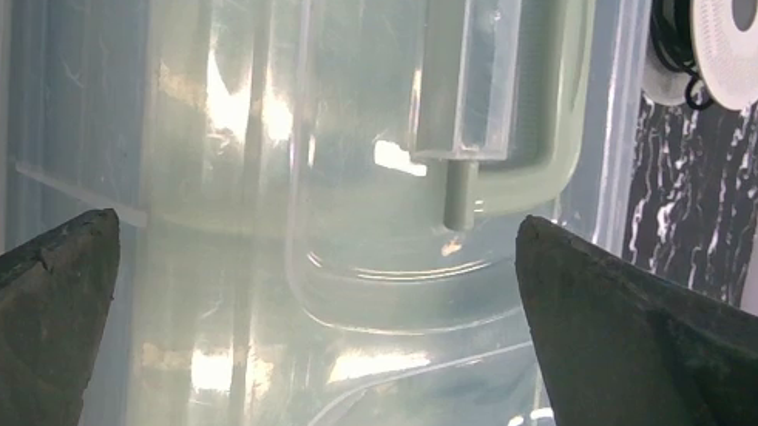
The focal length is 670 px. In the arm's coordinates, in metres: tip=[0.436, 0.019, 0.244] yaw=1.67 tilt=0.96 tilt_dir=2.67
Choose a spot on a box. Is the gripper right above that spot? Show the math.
Box: pixel (224, 125)
Spot straight below the gripper: (273, 212)
Offset right in the image: about -0.013 m
Offset up in the image: about 0.022 m
Image right, in the arm's axes = (cos(yaw), sin(yaw)) = (cos(1.67), sin(1.67)) = (-0.099, 0.995)
Image up, in the arm's axes = (-sin(yaw), cos(yaw)) = (-0.995, -0.099)
Move = offset right * image right + offset up * image up = -0.013 * (-0.099, 0.995) + 0.022 * (-0.995, -0.099) = (-0.021, -0.015) m
New position = tip + move = (0.436, 0.019) + (-0.021, -0.015) = (0.415, 0.004) m
Distance to move = sqrt((-0.021)^2 + (-0.015)^2) = 0.026 m
Lined up (within 0.02 m)? 0.026 >= 0.02, so no
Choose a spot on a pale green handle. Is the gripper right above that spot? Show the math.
Pale green handle: pixel (576, 17)
Spot straight below the gripper: (273, 212)
Offset right in the image: about 0.112 m
Offset up in the image: about 0.052 m
Image right, in the arm's axes = (cos(yaw), sin(yaw)) = (cos(1.67), sin(1.67)) = (-0.099, 0.995)
Image up, in the arm's axes = (-sin(yaw), cos(yaw)) = (-0.995, -0.099)
Move = offset right * image right + offset up * image up = 0.112 * (-0.099, 0.995) + 0.052 * (-0.995, -0.099) = (-0.063, 0.106) m
New position = tip + move = (0.436, 0.019) + (-0.063, 0.106) = (0.373, 0.125) m
Distance to move = sqrt((-0.063)^2 + 0.106^2) = 0.123 m
Lined up (within 0.02 m)? 0.123 >= 0.02, so no
